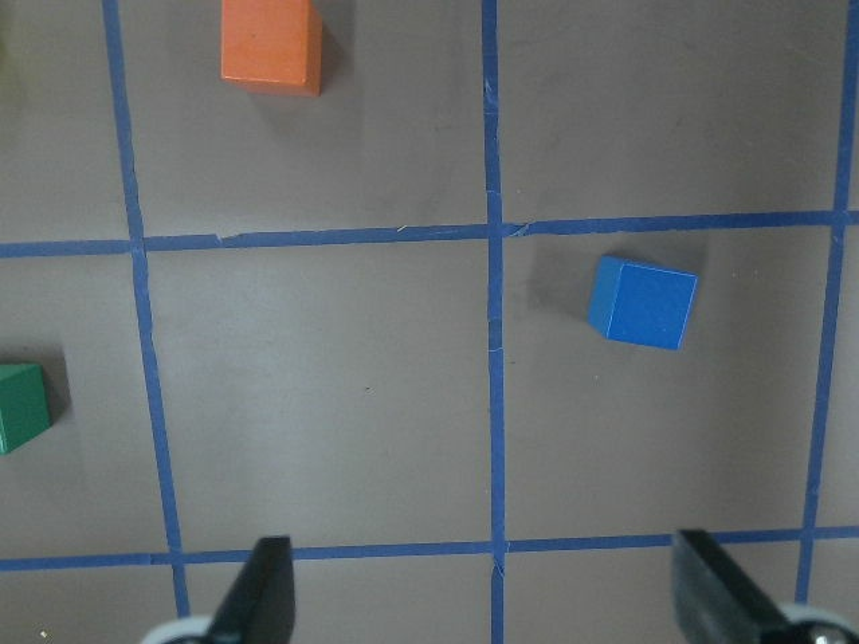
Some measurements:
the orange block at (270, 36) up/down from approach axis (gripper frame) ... 20.3 centimeters up
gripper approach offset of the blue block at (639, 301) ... 23.1 centimeters
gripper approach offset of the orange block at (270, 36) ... 21.6 centimeters
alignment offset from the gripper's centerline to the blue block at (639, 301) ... 11.6 centimeters right / 5.0 centimeters up
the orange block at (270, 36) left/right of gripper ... Left
